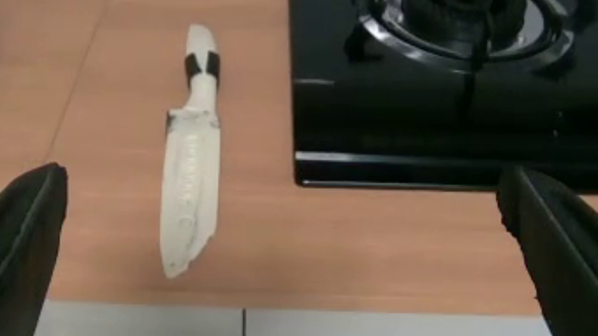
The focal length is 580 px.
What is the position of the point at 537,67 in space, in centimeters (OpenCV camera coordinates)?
(20.7, -8.8, 52.8)

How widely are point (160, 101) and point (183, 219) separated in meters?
0.129

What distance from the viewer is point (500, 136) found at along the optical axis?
1.544 feet

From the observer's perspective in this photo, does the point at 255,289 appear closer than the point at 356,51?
Yes

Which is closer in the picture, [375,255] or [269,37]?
[375,255]

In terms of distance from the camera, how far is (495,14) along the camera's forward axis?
1.862ft

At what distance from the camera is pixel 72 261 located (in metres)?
0.363

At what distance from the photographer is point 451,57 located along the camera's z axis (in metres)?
0.530

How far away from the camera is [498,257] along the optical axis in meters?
0.395

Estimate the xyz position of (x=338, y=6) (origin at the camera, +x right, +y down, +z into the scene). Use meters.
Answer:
(0.037, -0.158, 0.572)

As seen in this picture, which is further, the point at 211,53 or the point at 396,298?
the point at 211,53

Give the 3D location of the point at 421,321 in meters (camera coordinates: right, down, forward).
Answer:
(0.078, 0.099, 0.376)

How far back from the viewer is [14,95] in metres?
0.457

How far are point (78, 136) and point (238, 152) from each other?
12.6 cm

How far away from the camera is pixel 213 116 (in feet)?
1.449

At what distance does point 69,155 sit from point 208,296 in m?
0.157

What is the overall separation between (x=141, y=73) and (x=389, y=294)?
278mm

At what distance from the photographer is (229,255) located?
1.247 ft

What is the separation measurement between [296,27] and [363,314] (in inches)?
11.33

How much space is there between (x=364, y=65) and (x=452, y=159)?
0.395 ft

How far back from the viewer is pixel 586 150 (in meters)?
0.468
